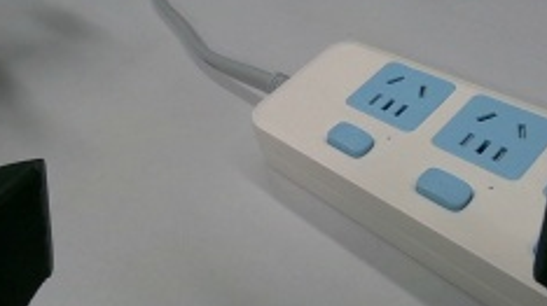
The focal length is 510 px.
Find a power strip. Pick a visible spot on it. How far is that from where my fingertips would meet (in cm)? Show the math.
Where the fingertips would meet: at (280, 167), depth ≈ 11.2 cm
Power strip: at (421, 150), depth ≈ 19.1 cm
Forward = object depth - fingertip depth = 19.1 - 11.2 = 7.9 cm
Right of the fingertips ≈ 6.0 cm
Down from the fingertips ≈ -0.2 cm
Distance = sqrt(forward^2 + right^2 + down^2) = sqrt(7.9^2 + 6.0^2 + (-0.2)^2) = 9.9 cm
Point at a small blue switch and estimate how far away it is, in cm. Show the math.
Location: (442, 188)
Edges: (422, 178), (468, 201)
Span in pixels = sqrt((468 - 422)^2 + (201 - 178)^2) = 51 px
Actual span ≈ 1.7 cm
Depth = focal length * actual span / span in pixels = 510 * 1.7 / 51 = 17.0 cm
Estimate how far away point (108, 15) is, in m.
0.399
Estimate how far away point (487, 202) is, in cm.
17.0
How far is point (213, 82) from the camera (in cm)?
30.3
